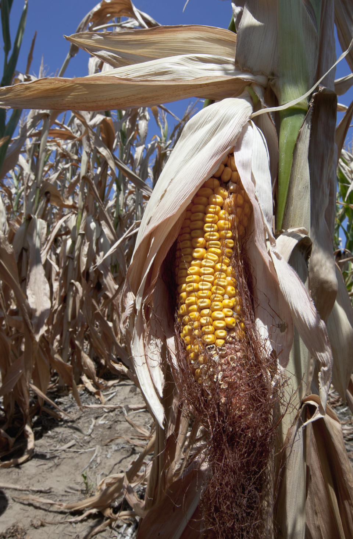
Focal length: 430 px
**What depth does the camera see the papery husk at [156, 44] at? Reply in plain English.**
Close to 0.321 m.

